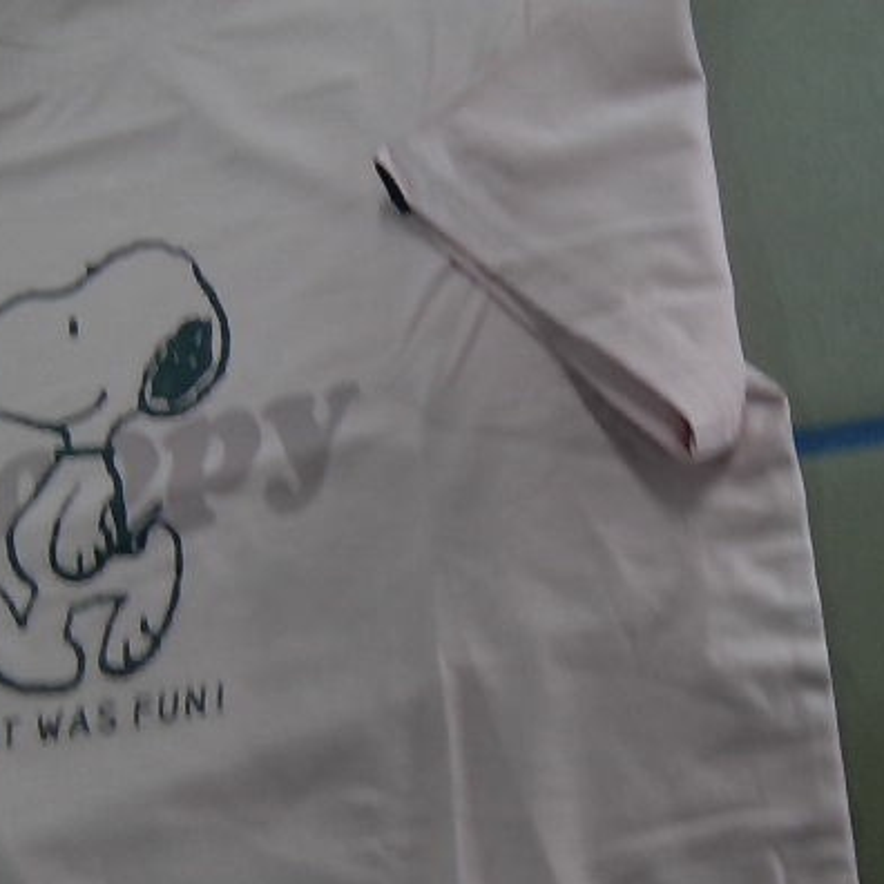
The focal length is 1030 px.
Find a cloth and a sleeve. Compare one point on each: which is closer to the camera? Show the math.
Cloth: pixel (347, 681), depth ≈ 32.5 cm
Sleeve: pixel (561, 179), depth ≈ 36.3 cm
Compare the depths: 32.5 < 36.3
Answer: cloth
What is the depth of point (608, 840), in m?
0.29
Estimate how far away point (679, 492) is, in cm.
32.0
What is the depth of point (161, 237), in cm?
39.6
